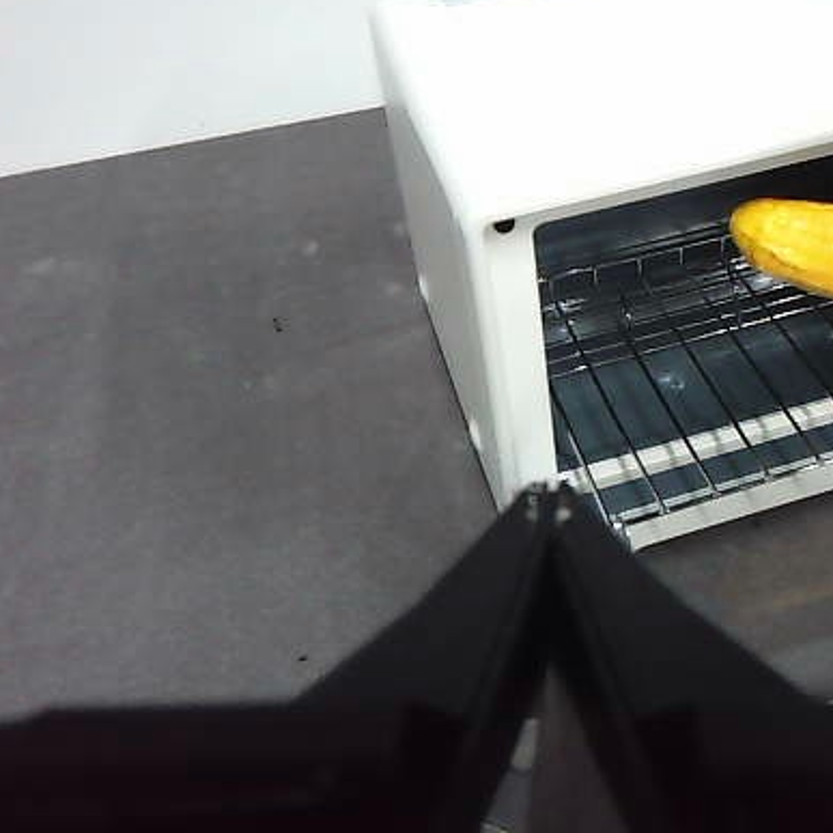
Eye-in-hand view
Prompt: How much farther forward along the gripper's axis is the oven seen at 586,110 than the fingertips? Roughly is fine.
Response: 11 in more.

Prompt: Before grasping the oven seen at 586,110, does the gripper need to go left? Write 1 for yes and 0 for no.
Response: 0

